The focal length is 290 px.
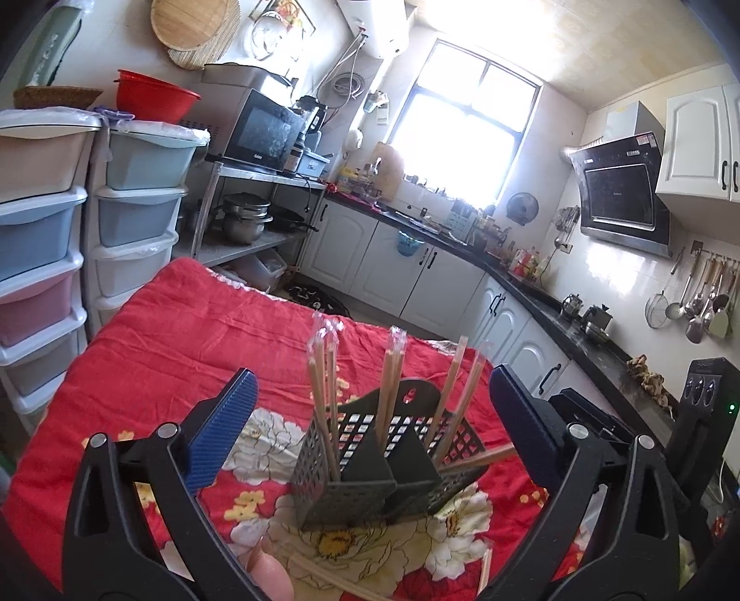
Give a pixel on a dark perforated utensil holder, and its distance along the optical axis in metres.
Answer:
(370, 467), 0.231 metres

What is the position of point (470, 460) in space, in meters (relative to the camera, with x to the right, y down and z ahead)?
(0.105, 0.172, 0.248)

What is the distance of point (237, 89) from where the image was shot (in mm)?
702

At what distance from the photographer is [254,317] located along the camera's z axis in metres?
0.505

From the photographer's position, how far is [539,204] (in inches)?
84.99

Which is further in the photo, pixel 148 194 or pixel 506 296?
pixel 506 296

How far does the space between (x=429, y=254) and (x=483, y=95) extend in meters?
1.770

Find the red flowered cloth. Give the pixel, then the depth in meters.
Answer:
(184, 333), 0.372 meters

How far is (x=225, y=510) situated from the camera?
18.8cm

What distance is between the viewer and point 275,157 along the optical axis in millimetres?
1045

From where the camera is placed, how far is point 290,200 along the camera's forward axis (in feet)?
6.388

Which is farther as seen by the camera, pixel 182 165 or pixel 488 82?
pixel 488 82

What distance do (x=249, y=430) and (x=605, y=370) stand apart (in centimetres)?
87.3

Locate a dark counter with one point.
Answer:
(532, 296)

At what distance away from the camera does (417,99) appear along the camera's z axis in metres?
2.180

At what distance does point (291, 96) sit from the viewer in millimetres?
1463

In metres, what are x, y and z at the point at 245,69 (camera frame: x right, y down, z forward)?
(-0.431, -0.788, 0.693)

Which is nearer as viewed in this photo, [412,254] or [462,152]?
[412,254]

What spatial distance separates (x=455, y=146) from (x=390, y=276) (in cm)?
139.2

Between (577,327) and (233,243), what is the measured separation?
5.566ft
